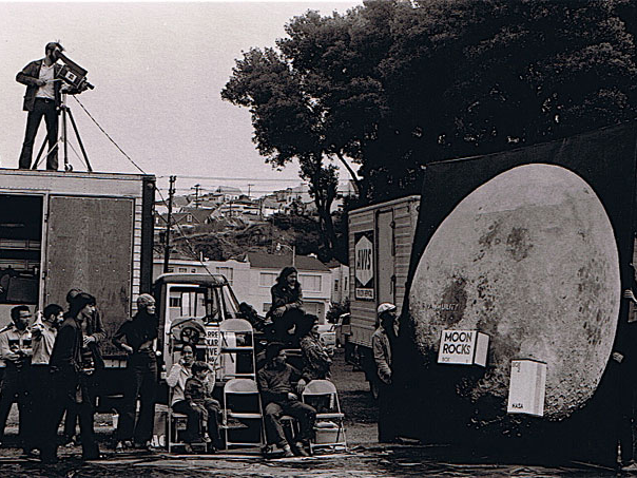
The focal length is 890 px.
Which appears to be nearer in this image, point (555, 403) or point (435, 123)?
point (555, 403)

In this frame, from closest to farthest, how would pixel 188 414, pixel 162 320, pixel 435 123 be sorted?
pixel 188 414
pixel 162 320
pixel 435 123

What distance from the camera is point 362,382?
711 inches

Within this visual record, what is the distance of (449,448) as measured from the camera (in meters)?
9.60

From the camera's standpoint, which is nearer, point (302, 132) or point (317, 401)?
point (317, 401)

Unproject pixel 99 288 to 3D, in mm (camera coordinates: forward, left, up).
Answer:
(10830, 2677, -606)

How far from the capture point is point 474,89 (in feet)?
59.7

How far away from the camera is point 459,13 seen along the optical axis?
62.4ft

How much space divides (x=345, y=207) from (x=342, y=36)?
575cm

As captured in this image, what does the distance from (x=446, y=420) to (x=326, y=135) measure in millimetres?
15160

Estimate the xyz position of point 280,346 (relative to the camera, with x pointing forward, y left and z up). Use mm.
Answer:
(9694, 421, -1177)

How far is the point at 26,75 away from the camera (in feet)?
40.0

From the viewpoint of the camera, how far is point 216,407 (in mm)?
9700

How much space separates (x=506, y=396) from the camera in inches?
337

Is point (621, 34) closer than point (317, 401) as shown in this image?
No

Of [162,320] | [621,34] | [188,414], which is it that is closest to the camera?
[188,414]

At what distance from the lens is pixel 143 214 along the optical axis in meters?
11.1

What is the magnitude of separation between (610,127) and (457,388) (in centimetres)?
297

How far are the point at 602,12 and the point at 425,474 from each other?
11264mm

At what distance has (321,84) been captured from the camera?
23969 millimetres

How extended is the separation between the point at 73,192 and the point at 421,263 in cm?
439

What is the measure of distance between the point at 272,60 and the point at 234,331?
1662cm

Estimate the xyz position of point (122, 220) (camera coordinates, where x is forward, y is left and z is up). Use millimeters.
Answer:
(11010, 2433, 236)
